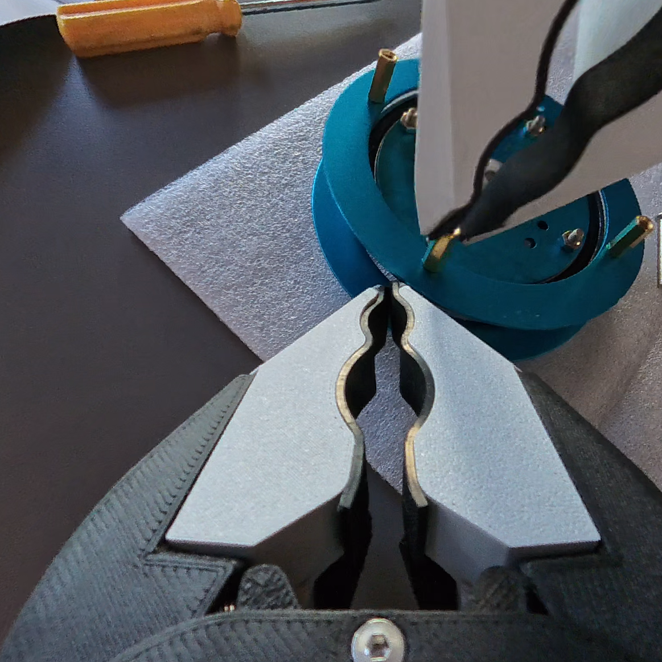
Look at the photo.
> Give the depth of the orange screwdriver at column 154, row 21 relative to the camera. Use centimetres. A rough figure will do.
Approx. 20 cm
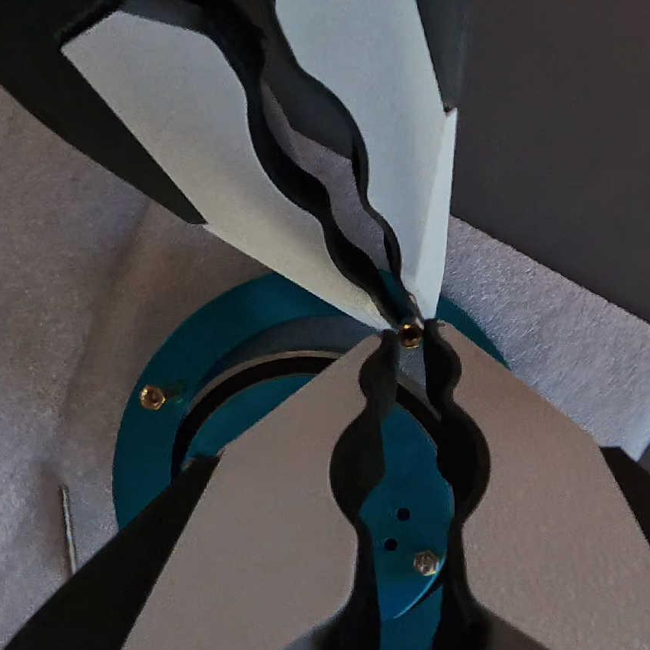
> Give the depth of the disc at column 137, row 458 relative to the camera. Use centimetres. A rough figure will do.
Approx. 18 cm
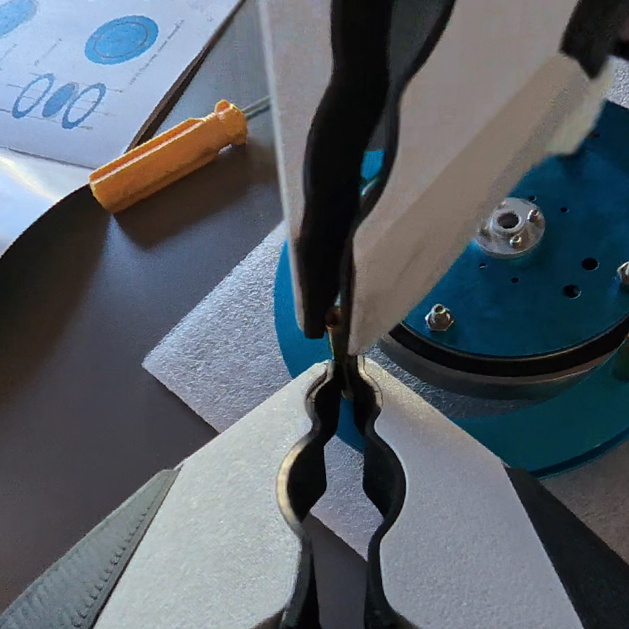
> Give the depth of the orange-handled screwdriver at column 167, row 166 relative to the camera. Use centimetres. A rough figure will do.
Approx. 25 cm
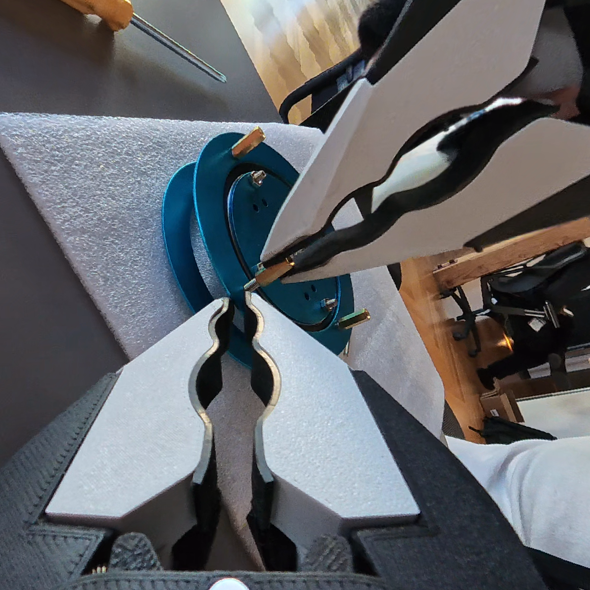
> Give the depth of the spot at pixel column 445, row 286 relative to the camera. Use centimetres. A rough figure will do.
Approx. 381 cm
